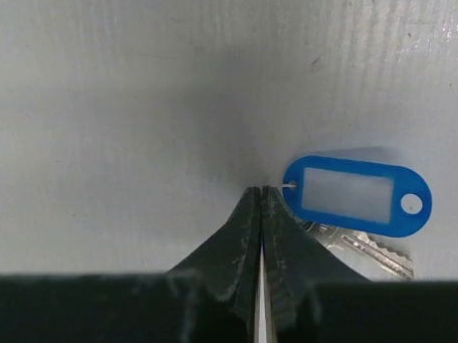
The image puts the blue-tagged key at a depth of 15.1 cm.
A ruler laid along the blue-tagged key would read about 5.3 cm.
